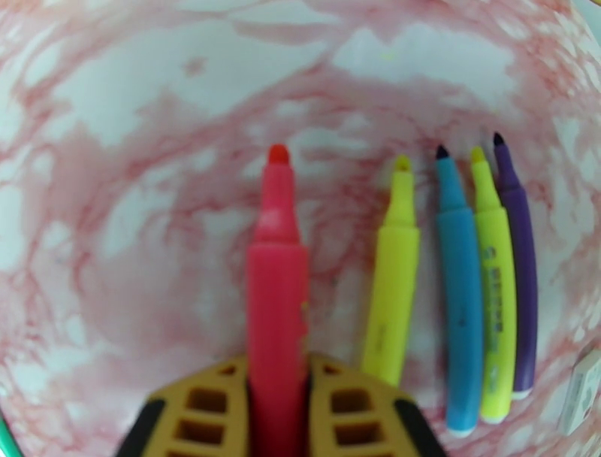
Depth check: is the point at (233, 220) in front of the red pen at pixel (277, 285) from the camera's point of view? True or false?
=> False
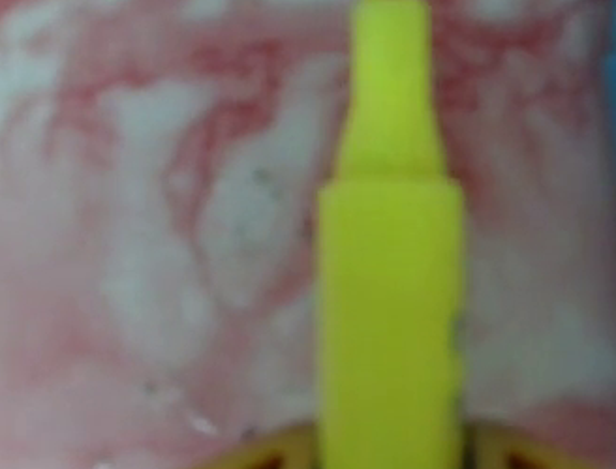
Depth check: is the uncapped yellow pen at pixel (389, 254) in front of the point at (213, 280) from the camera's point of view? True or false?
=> True
